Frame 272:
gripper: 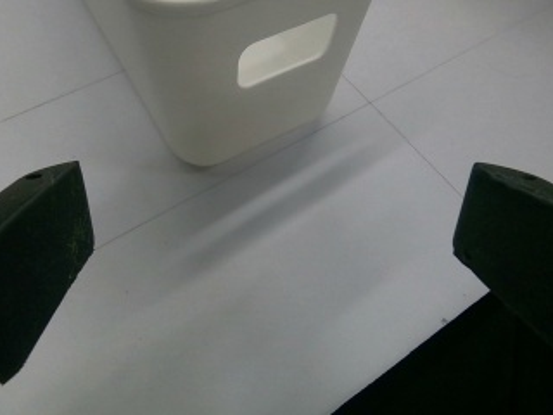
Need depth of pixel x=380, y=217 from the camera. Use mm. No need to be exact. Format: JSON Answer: {"answer_mm": 181}
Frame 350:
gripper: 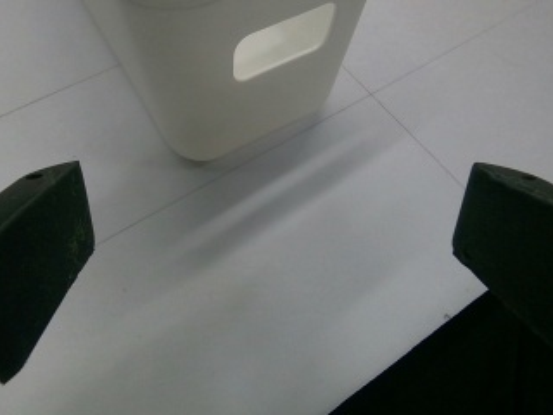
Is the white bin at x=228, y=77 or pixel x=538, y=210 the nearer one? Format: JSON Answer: {"answer": "pixel x=538, y=210"}
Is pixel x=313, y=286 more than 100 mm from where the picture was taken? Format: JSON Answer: {"answer": true}
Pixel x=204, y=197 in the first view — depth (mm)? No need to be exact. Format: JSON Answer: {"answer_mm": 177}
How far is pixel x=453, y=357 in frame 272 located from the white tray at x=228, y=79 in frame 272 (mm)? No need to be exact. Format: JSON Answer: {"answer_mm": 138}
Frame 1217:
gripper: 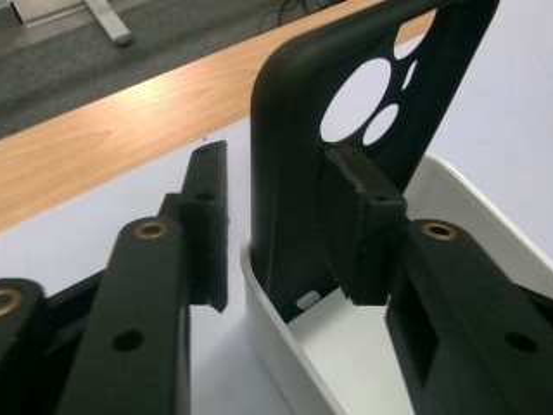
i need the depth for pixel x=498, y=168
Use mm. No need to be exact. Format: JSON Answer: {"answer_mm": 285}
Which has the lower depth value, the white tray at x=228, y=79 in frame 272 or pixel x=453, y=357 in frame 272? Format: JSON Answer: {"answer": "white tray at x=228, y=79 in frame 272"}
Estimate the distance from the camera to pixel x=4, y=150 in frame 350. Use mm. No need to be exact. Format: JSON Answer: {"answer_mm": 176}
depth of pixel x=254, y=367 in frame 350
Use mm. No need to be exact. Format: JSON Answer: {"answer_mm": 144}
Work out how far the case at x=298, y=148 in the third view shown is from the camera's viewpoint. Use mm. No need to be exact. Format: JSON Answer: {"answer_mm": 94}
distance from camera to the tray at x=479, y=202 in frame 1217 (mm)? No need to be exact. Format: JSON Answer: {"answer_mm": 152}
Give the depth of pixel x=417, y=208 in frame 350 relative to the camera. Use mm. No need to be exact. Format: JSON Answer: {"answer_mm": 179}
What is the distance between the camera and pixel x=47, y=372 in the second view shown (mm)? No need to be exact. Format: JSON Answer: {"answer_mm": 136}
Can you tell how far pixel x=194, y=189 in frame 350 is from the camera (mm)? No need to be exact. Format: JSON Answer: {"answer_mm": 175}
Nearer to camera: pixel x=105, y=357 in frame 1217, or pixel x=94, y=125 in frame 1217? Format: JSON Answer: {"answer": "pixel x=105, y=357 in frame 1217"}
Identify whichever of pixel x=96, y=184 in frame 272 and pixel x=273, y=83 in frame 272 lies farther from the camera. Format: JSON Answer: {"answer": "pixel x=96, y=184 in frame 272"}
